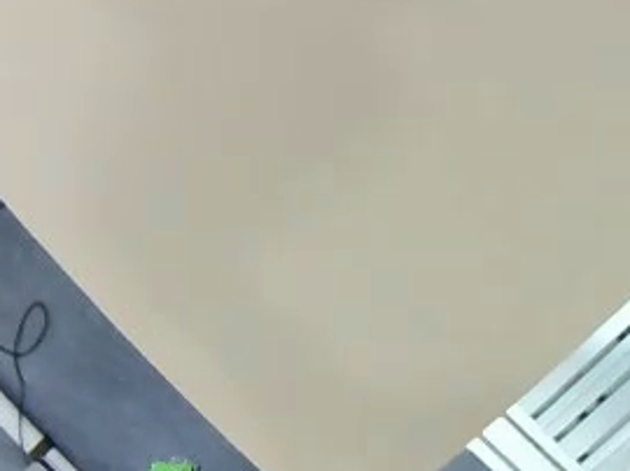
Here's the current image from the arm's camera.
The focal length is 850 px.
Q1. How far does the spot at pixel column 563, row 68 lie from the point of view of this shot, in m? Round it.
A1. 0.53 m

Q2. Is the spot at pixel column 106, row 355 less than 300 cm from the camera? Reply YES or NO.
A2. YES

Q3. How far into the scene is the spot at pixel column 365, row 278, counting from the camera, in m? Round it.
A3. 0.58 m

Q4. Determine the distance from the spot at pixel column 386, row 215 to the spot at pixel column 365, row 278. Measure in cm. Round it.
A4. 5 cm

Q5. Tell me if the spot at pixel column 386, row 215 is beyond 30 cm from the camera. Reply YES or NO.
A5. YES

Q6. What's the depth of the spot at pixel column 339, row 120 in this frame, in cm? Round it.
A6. 57 cm

